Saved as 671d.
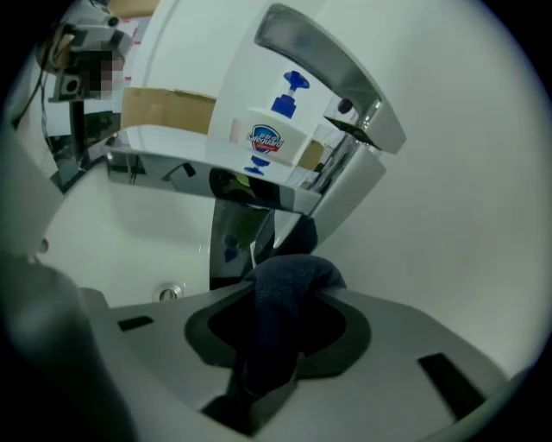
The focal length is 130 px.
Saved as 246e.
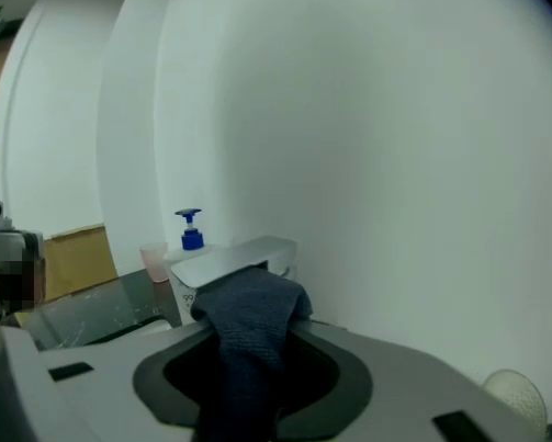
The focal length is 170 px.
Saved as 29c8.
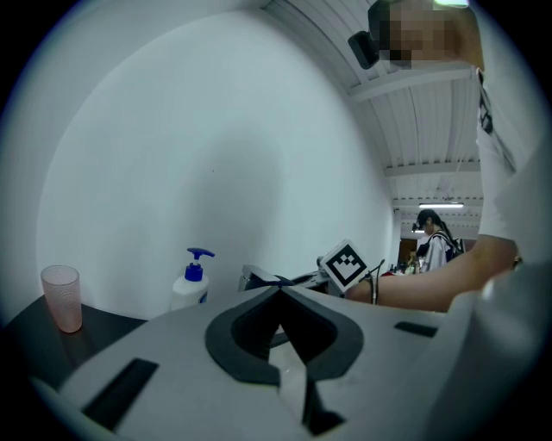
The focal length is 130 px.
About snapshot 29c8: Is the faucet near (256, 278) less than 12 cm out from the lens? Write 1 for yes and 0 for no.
0
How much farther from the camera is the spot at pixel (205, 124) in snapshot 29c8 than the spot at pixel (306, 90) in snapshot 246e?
9.8 cm
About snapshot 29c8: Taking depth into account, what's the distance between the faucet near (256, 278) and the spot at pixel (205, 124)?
40.2 cm
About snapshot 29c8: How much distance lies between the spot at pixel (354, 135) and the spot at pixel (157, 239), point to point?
152.9 cm
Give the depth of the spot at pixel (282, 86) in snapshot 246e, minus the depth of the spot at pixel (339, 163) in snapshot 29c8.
-55.6 cm
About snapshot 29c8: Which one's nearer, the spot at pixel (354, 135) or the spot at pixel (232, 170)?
the spot at pixel (232, 170)
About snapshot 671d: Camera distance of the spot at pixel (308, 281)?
8.3 cm
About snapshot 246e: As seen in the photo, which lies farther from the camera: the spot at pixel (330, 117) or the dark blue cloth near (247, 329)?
the spot at pixel (330, 117)
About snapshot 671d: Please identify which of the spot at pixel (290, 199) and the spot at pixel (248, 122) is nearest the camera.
the spot at pixel (290, 199)
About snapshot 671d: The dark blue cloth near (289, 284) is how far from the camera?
8.1 cm
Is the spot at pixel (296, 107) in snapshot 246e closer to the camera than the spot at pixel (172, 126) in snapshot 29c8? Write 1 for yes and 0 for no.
1
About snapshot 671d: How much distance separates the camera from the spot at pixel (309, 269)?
8.9 cm
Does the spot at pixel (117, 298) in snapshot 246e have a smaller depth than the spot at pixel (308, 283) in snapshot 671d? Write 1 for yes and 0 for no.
0
